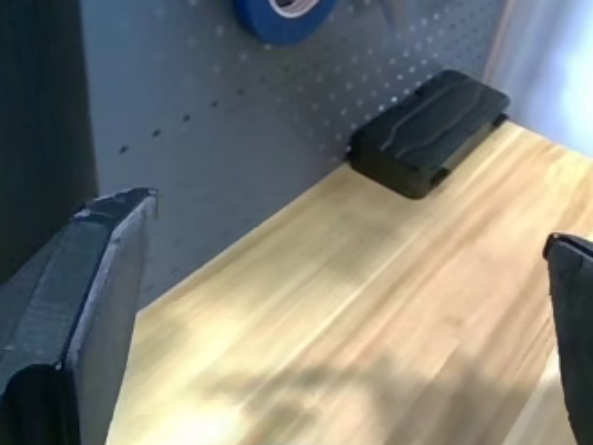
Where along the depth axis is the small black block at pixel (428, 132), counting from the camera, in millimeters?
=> 633mm
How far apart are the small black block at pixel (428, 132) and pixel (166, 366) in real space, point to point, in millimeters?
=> 322mm
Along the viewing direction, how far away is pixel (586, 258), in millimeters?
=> 104mm
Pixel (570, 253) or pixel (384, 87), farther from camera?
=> pixel (384, 87)
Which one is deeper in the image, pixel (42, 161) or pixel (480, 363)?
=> pixel (480, 363)
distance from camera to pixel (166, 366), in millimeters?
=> 450mm
